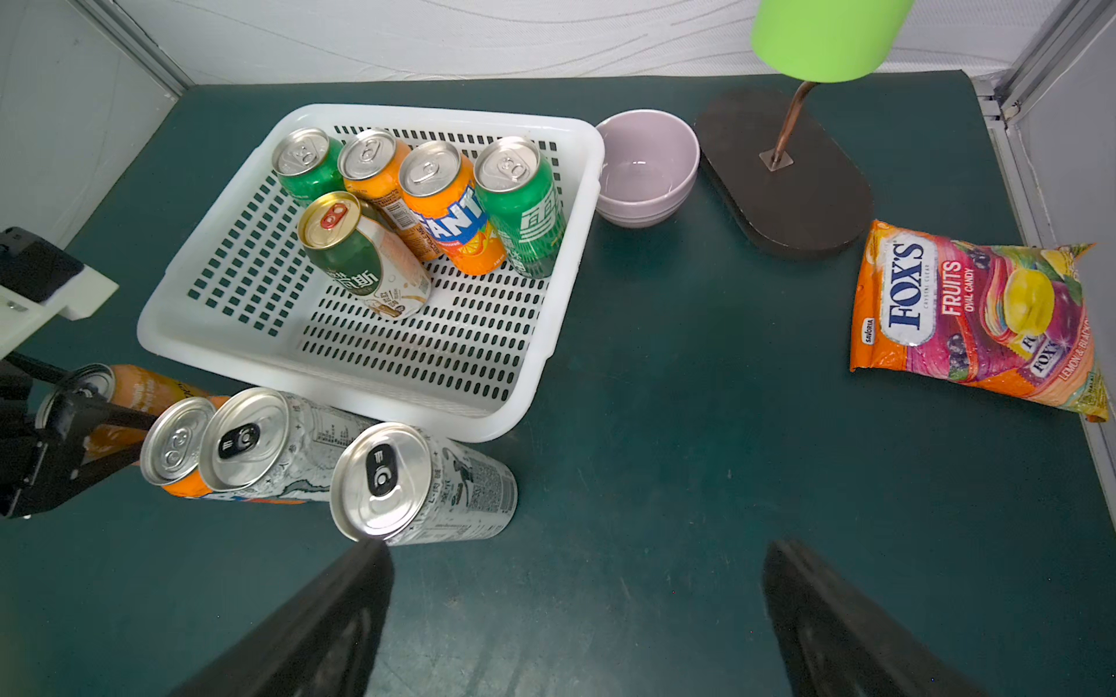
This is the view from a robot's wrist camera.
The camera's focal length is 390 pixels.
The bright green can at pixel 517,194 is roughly 58 mm across.
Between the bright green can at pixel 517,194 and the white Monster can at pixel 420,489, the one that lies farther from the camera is the bright green can.
